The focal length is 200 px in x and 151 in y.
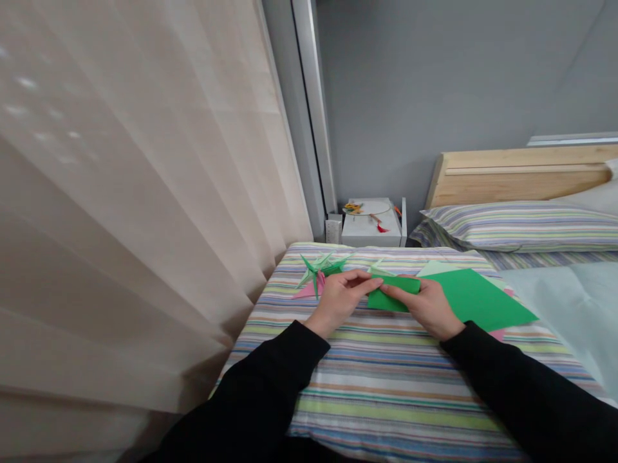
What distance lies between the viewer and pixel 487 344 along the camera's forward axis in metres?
0.236

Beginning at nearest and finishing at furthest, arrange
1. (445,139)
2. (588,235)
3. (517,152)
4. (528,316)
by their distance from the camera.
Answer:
(528,316), (588,235), (517,152), (445,139)

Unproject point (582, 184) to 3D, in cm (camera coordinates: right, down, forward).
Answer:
(136.2, -31.4, 85.6)

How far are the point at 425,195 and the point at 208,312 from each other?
1263mm

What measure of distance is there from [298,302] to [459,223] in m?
0.732

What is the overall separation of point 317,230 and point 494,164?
95.1 centimetres

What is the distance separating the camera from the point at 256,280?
17.48 inches

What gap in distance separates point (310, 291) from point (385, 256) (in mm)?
209

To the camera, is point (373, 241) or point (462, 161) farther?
point (462, 161)

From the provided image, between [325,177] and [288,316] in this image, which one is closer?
[288,316]

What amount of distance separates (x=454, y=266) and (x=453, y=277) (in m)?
0.045

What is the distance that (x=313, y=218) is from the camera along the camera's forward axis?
2.905ft

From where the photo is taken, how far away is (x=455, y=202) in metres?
0.980

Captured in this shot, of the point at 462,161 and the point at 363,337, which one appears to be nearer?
the point at 363,337

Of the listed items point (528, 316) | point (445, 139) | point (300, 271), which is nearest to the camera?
point (528, 316)

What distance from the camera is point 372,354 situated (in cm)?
29.0

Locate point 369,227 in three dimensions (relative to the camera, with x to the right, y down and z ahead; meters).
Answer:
(0.261, -0.022, 0.842)

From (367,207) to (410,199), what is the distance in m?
0.364

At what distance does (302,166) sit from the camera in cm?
72.8

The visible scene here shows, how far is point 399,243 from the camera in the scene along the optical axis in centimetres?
77.1

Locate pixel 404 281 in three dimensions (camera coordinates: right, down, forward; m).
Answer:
(0.145, 0.100, 0.291)

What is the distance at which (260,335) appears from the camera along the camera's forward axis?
353 millimetres

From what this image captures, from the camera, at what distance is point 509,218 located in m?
0.699
